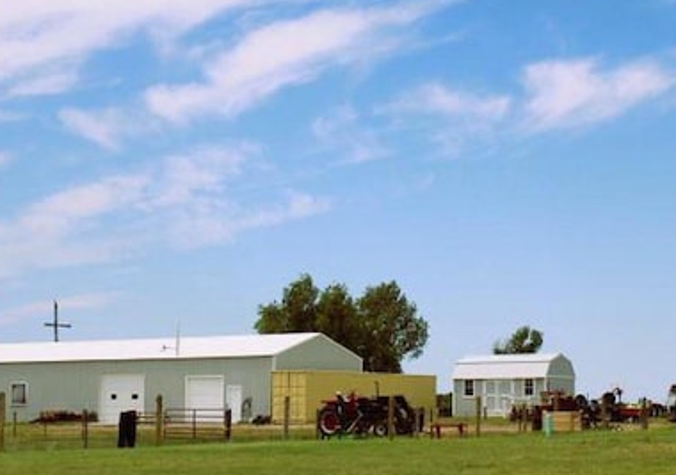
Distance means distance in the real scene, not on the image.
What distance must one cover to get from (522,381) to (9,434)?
27.7m

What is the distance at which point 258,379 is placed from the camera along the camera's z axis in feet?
184

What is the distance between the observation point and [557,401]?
4642cm

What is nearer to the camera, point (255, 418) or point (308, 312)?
point (255, 418)

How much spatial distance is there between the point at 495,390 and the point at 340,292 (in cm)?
1420

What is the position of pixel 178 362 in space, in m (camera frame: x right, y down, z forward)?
(-7.00, 5.48, 58.15)

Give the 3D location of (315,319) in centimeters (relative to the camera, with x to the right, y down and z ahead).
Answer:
(-128, 471, 7619)

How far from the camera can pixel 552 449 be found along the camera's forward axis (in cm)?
2655

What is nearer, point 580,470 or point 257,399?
point 580,470

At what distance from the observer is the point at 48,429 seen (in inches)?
1935

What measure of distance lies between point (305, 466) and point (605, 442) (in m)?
9.26

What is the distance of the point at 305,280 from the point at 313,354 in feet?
60.6

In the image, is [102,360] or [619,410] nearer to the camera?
[619,410]

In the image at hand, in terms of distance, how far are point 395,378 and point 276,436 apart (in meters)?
21.6

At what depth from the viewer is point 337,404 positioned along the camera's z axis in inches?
1490

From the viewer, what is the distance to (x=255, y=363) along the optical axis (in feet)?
185

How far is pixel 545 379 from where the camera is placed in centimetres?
6379

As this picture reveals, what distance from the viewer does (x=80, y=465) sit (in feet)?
76.0

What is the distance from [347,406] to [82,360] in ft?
85.7

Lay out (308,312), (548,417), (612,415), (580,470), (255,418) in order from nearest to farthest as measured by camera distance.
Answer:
(580,470)
(548,417)
(612,415)
(255,418)
(308,312)

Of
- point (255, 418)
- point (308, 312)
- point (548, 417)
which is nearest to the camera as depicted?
point (548, 417)

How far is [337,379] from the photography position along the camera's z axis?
187 ft

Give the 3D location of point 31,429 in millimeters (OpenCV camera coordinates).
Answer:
(-12027, 7531, 51776)
